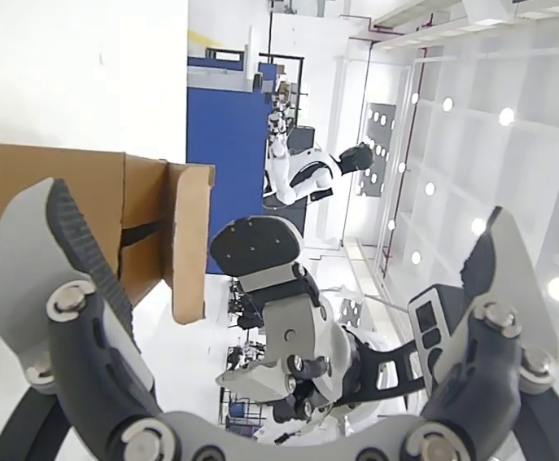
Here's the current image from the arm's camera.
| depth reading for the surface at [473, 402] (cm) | 7 |
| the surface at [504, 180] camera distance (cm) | 546 |
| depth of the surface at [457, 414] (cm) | 7 |
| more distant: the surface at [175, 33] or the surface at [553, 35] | surface at [553, 35] |
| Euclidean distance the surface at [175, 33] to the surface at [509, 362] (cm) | 55 |
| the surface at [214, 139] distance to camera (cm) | 112 |
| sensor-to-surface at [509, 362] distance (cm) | 8 |
